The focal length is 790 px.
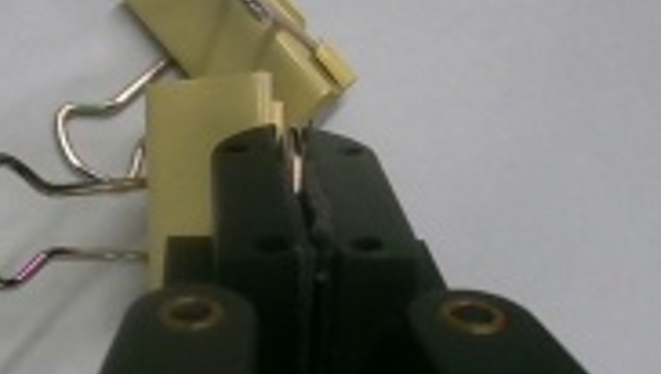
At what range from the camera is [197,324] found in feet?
0.26

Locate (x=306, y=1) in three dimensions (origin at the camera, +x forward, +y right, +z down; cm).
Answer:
(17.2, -0.6, -3.9)

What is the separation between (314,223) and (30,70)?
2.68 inches

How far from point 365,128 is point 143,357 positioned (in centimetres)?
10.1

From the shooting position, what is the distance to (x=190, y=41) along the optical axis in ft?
0.47

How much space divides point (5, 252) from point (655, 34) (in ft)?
0.57

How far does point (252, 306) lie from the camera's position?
8.2 cm

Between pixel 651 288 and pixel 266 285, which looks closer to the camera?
pixel 266 285

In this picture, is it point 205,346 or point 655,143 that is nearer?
point 205,346

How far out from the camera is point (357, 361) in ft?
0.30

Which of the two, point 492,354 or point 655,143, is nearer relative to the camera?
point 492,354

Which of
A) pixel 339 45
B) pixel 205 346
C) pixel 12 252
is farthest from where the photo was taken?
pixel 339 45

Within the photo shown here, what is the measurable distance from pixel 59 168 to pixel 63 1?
3.4 cm

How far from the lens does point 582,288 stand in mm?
178

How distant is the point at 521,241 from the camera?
175 mm

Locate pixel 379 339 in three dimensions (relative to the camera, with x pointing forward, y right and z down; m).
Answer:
(0.091, 0.005, 0.018)

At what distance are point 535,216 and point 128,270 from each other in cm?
9.2

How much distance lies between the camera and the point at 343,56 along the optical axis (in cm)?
17.1

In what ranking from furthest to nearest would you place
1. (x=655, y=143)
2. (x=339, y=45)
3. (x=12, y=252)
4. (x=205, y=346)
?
(x=655, y=143) → (x=339, y=45) → (x=12, y=252) → (x=205, y=346)

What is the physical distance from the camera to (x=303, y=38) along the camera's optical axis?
0.15 m

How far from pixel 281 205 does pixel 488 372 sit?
3.7 cm

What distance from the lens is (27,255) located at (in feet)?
0.41

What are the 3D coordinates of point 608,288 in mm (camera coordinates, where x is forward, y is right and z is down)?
(182, 61, 23)
